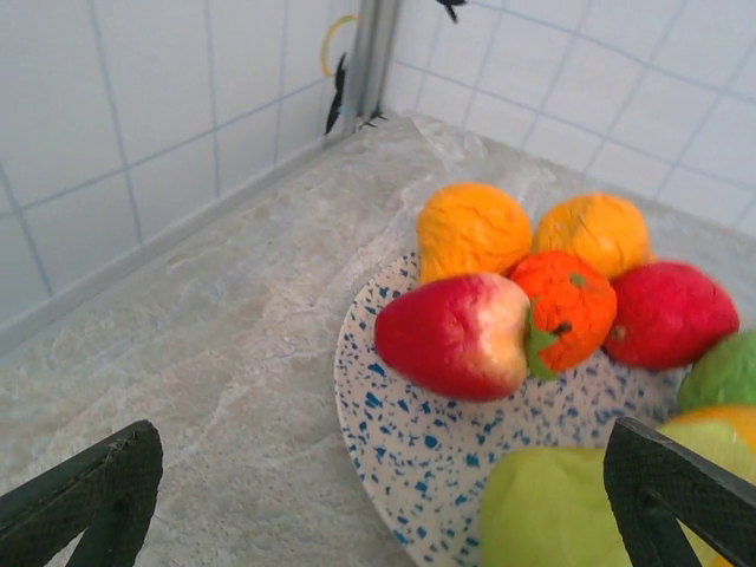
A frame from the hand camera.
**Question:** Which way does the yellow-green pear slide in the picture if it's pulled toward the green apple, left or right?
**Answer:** Right

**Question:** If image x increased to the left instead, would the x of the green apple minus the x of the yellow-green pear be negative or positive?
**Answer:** Negative

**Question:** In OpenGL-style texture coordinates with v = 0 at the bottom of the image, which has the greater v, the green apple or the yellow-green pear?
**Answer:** The green apple

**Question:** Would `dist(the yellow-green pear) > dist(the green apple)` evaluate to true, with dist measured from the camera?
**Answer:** No

